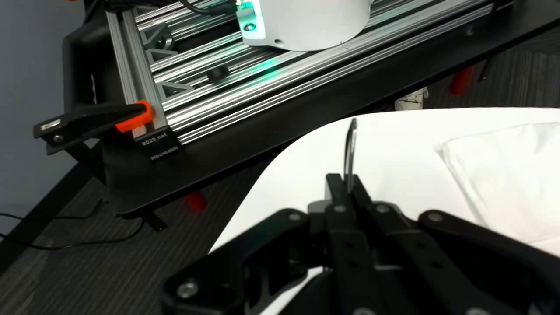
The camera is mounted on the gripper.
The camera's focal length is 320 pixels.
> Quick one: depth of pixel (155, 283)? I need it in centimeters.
About 104.8cm
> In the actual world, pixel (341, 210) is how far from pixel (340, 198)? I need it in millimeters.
About 13mm
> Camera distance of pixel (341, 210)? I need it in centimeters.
About 12.6cm
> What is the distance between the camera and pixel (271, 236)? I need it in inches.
About 4.2in
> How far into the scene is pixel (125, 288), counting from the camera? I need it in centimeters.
About 105.5cm
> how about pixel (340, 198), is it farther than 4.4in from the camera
Yes
